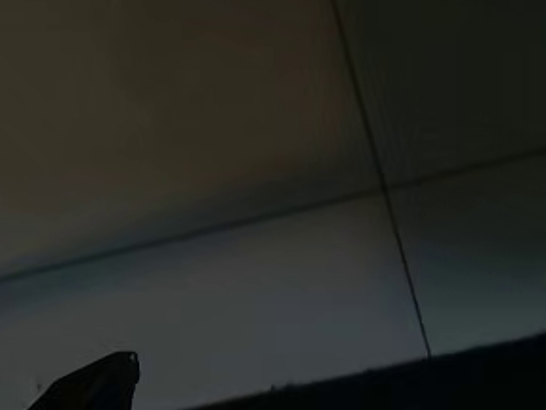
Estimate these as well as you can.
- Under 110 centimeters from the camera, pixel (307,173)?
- Yep.
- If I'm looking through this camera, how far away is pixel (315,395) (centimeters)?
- 71.8 centimeters.
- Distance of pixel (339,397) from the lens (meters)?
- 0.713 meters.
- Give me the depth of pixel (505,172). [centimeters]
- 80.3 centimeters.
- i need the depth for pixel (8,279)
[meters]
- 0.816 meters.
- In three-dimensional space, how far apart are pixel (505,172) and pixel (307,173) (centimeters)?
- 20.8 centimeters.
